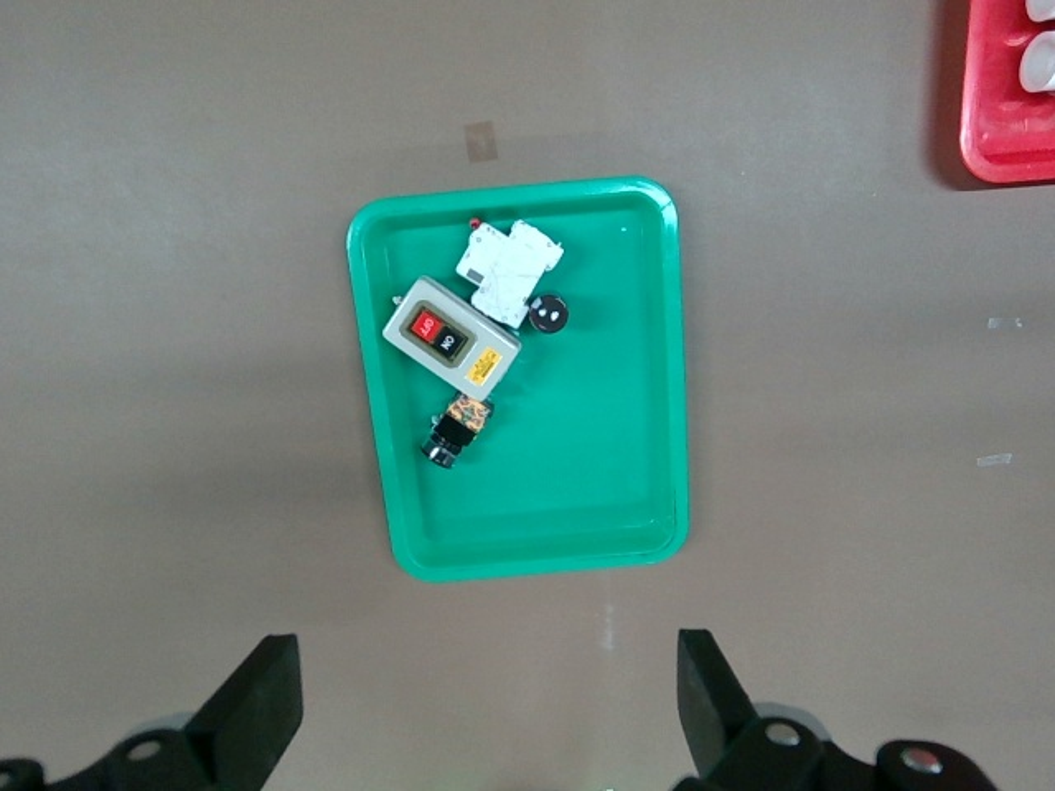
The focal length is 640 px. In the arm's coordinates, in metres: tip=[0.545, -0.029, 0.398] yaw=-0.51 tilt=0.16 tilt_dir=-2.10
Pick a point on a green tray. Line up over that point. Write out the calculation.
Green tray: pixel (572, 478)
Spot straight below the gripper: (521, 359)
Error right in the picture ≈ 0.044 m
Error up in the picture ≈ -0.111 m
Picture right, in the arm's axes = (cos(yaw), sin(yaw)) = (cos(-0.51), sin(-0.51)) = (0.873, -0.488)
Picture up, in the arm's axes = (-sin(yaw), cos(yaw)) = (0.488, 0.873)
Move = error right · picture right + error up · picture up = 0.044 · (0.873, -0.488) + (-0.111) · (0.488, 0.873) = (-0.016, -0.118) m
New position = tip + move = (0.545, -0.029) + (-0.016, -0.118) = (0.529, -0.147) m
Distance to move = √((-0.016)² + (-0.118)²) = 0.119 m
Lined up before the move (within 0.02 m)? 0.119 ≥ 0.02, so no
